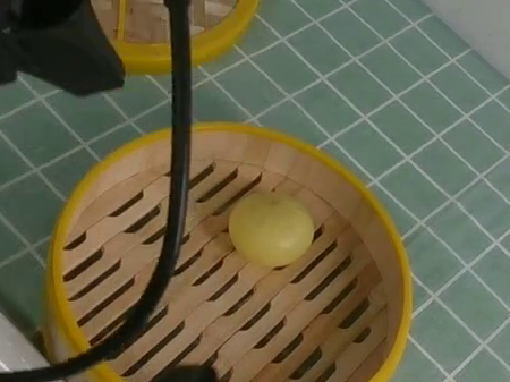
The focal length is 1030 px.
<question>Assess: is the yellow bun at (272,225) narrow enough for a finger spread of 20 mm? (yes/no)</question>
<answer>No</answer>
<question>Taking the basket at (297,330) as the starting point, is the yellow bun up or down in the frame?</question>
<answer>up</answer>
